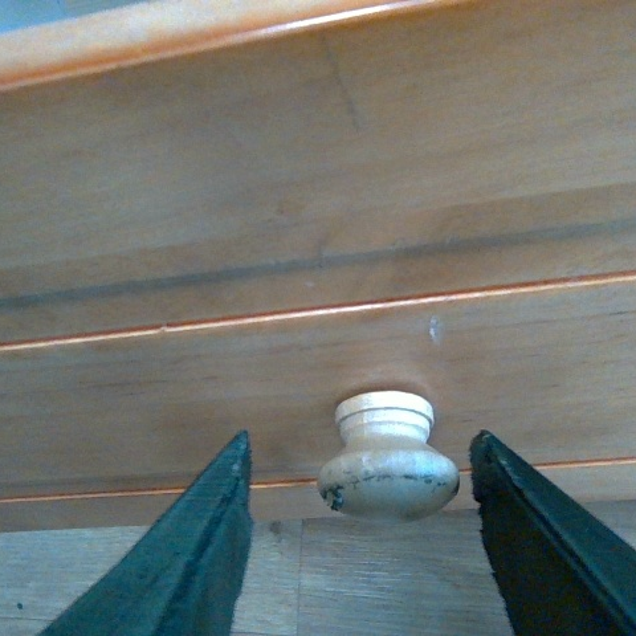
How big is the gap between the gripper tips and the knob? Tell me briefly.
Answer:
1.1 cm, roughly.
